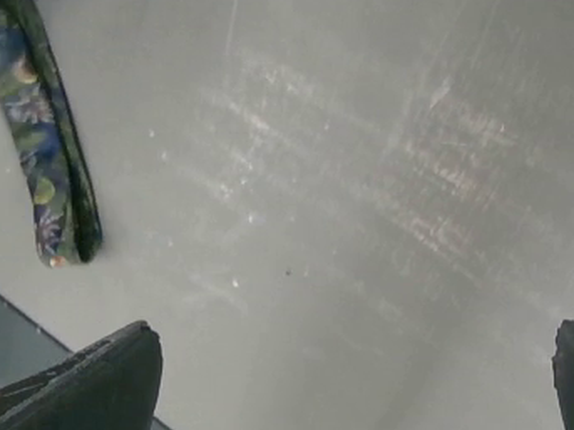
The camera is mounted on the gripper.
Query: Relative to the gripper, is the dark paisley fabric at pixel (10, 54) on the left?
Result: yep
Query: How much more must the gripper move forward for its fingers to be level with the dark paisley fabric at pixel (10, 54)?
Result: Approx. 30.0 centimetres.
